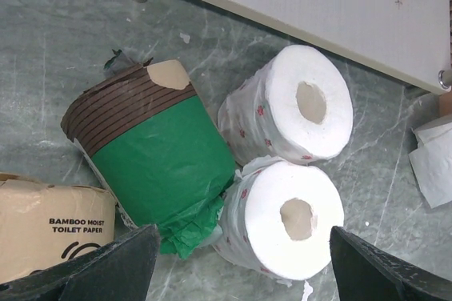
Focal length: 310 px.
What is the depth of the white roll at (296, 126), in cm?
30.2
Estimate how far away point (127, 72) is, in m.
0.230
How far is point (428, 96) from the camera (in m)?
0.586
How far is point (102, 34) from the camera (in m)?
0.327
